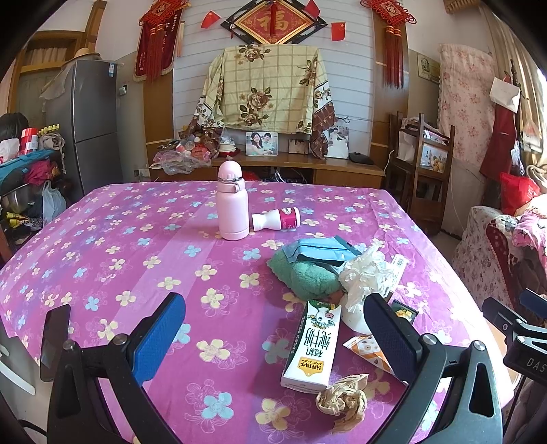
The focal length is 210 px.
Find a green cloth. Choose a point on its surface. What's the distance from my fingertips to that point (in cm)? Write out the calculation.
Where the fingertips would meet: pixel (272, 289), depth ~ 13.1 cm
Green cloth: pixel (308, 279), depth ~ 29.1 cm
Forward = object depth - fingertip depth = 29.1 - 13.1 = 16.0 cm
Right of the fingertips ~ 5.1 cm
Down from the fingertips ~ 2.9 cm
Total distance = sqrt(forward**2 + right**2 + down**2) = sqrt(16.0**2 + 5.1**2 + 2.9**2) = 17.0 cm
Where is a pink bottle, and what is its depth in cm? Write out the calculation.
Pixel: (232, 201)
Edge pixels: (230, 160), (234, 240)
Apparent span = sqrt((234 - 230)**2 + (240 - 160)**2) = 80 px
True span ~ 17.0 cm
Depth = focal length * true span / apparent span = 210 * 17.0 / 80 = 44.6 cm
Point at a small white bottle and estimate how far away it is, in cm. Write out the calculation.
Pixel: (285, 218)
Edge pixels: (252, 221), (300, 217)
Apparent span = sqrt((300 - 252)**2 + (221 - 217)**2) = 48 px
True span ~ 10.9 cm
Depth = focal length * true span / apparent span = 210 * 10.9 / 48 = 47.7 cm
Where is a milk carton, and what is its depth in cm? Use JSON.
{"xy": [306, 372], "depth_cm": 17.7}
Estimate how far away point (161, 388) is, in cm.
17.4
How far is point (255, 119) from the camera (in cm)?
145.1
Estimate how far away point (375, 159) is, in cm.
159.9
